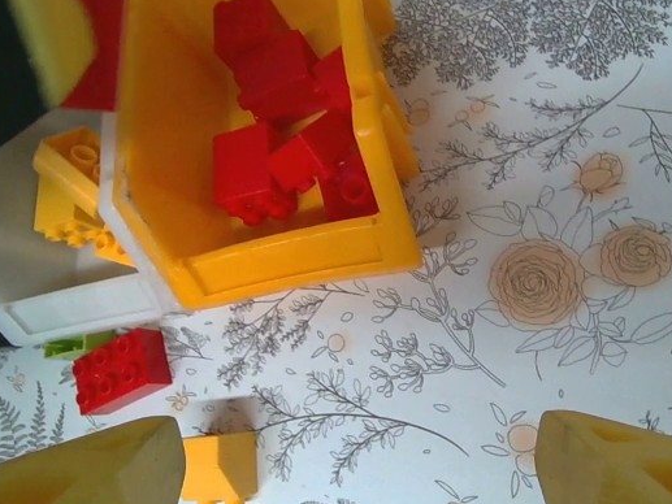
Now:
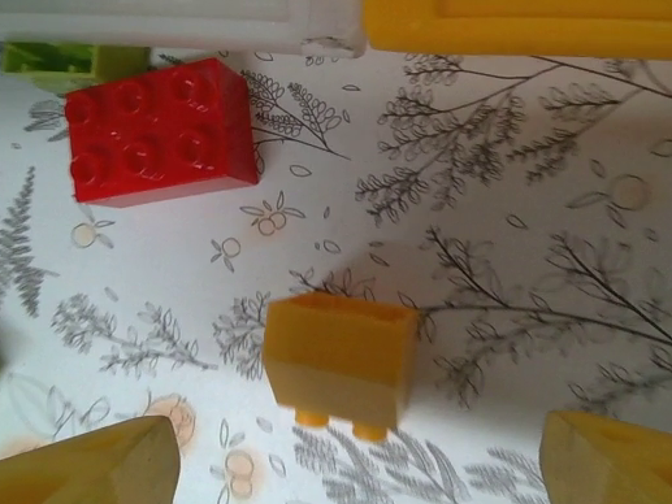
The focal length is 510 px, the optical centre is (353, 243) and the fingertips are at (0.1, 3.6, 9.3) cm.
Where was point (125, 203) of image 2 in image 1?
[107, 410]
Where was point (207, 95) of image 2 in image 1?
[134, 346]
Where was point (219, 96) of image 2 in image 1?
[139, 345]
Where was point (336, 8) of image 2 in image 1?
[168, 301]
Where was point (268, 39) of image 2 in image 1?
[150, 317]
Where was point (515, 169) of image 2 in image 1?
[285, 345]
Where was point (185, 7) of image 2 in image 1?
[115, 312]
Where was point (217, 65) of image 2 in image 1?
[138, 331]
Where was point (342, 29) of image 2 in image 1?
[174, 307]
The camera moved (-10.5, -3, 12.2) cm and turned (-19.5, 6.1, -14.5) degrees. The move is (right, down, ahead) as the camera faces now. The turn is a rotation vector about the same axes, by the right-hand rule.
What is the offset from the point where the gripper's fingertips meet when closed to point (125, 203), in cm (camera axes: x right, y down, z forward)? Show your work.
Match in image 1: (107, 410)
Lens distortion: small
With the camera's turn undone = (107, 410) rotated by (19.5, -6.1, 14.5) degrees = (32, 162)
Parallax in x = 32 − 125 = -93 px
Pixels from centre = 32 − 353 = -321 px
Depth = (focal length × move right − pixels from centre × move ahead) ÷ parallax = (510 × (-10.5) − (-321) × 12.2) ÷ (-93) = (-5355 − (-3916.2)) ÷ (-93) = -1438.8 ÷ (-93) = 15.5 cm
Right of the camera = (x − centre x) × depth ÷ focal length = (125 − 353) × 15.5 ÷ 510 = -6.9 cm
Down from the camera = (y − centre y) × depth ÷ focal length = (203 − 243) × 15.5 ÷ 510 = -1.2 cm
Offset = (right, down, depth) − fingertips = (-6.9, -1.2, 15.5) − (0.1, 3.6, 9.3) = (-7.0, -4.8, 6.2) cm
Between the fingers? no
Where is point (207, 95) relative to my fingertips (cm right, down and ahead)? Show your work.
Match in image 1: (134, 346)
Lens distortion: small
With the camera's turn undone = (134, 346) rotated by (19.5, -6.1, 14.5) degrees = (67, 104)
Parallax in x = 67 − 207 = -140 px
Pixels from centre = 67 − 353 = -286 px
Depth = (focal length × move right − pixels from centre × move ahead) ÷ parallax = (510 × (-10.5) − (-286) × 12.2) ÷ (-140) = (-5355 − (-3489.2)) ÷ (-140) = -1865.8 ÷ (-140) = 13.3 cm
Right of the camera = (x − centre x) × depth ÷ focal length = (207 − 353) × 13.3 ÷ 510 = -3.8 cm
Down from the camera = (y − centre y) × depth ÷ focal length = (95 − 243) × 13.3 ÷ 510 = -3.9 cm
Offset = (right, down, depth) − fingertips = (-3.8, -3.9, 13.3) − (0.1, 3.6, 9.3) = (-3.9, -7.5, 4.0) cm
Between the fingers? no
